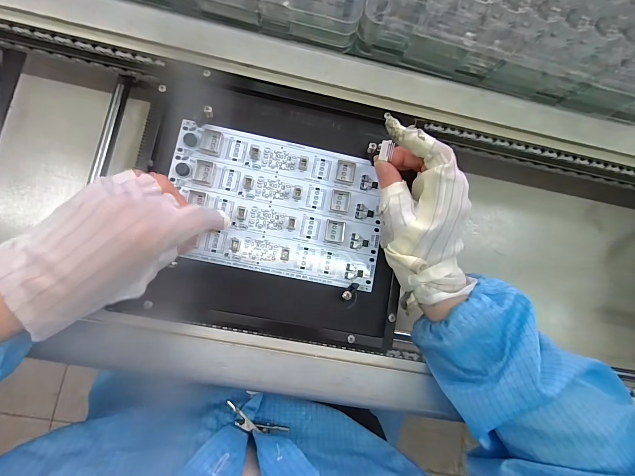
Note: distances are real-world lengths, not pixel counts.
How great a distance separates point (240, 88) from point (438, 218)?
0.229 metres

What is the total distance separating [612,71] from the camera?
31.7 cm

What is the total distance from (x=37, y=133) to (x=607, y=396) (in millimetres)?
644

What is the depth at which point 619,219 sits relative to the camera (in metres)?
0.465

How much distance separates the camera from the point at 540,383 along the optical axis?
0.756ft

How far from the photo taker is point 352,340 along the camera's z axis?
11.84 inches

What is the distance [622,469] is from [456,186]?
23.1cm

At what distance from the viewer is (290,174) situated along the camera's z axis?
0.327m

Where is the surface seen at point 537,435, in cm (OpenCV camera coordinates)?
(16.7, 15.0, 25.3)

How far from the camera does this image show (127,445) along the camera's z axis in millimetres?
241

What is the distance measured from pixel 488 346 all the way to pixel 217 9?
15.43 inches

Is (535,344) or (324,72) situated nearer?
(535,344)

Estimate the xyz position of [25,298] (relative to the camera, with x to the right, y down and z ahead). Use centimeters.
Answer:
(-17.0, 3.5, 19.4)

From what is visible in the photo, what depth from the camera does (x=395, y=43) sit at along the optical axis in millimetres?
331

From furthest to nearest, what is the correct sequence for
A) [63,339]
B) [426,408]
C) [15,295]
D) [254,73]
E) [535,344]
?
[254,73] → [426,408] → [63,339] → [535,344] → [15,295]

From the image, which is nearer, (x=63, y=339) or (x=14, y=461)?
(x=14, y=461)

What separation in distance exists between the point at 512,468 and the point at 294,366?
187mm

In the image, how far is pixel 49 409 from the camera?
94.0 centimetres

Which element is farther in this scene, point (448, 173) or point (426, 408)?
point (426, 408)

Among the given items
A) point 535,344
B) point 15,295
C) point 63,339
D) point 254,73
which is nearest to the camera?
point 15,295

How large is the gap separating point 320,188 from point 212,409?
234 millimetres

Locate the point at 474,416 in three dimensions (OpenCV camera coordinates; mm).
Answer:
(119, 135, 252)

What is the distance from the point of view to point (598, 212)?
18.71 inches
